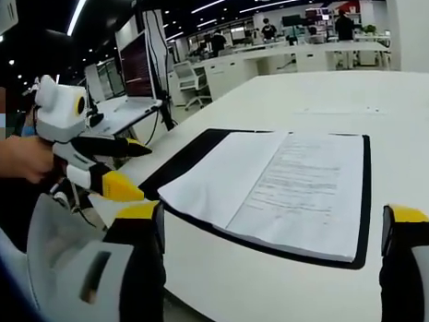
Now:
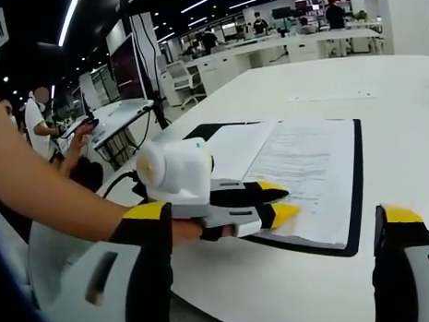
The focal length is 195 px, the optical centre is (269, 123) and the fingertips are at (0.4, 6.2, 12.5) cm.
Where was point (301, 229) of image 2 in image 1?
[311, 241]
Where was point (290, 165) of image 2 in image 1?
[300, 177]
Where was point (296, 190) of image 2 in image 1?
[307, 202]
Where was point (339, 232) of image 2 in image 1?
[348, 245]
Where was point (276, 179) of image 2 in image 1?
[286, 189]
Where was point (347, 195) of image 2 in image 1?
[356, 209]
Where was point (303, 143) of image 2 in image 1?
[313, 156]
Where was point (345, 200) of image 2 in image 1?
[354, 214]
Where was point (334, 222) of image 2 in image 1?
[343, 235]
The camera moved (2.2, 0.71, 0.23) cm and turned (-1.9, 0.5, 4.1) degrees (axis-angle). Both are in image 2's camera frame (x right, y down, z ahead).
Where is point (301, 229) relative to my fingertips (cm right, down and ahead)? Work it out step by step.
Same point in image 1: (311, 241)
Lens distortion: too large to triangulate
Depth ~ 21.4 cm
Right of the camera ~ 4.0 cm
Down from the camera ~ 13.1 cm
Offset = (right, down, depth) - fingertips = (4.0, 13.1, 21.4) - (0.4, 6.2, 12.5) = (3.6, 6.9, 8.9) cm
Would closing now pinch that exact spot? no
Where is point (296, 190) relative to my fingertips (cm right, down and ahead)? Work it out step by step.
Same point in image 1: (307, 202)
Lens distortion: too large to triangulate
Depth ~ 27.4 cm
Right of the camera ~ 4.0 cm
Down from the camera ~ 9.8 cm
Offset = (right, down, depth) - fingertips = (4.0, 9.8, 27.4) - (0.4, 6.2, 12.5) = (3.6, 3.6, 14.9) cm
Would closing now pinch that exact spot? no
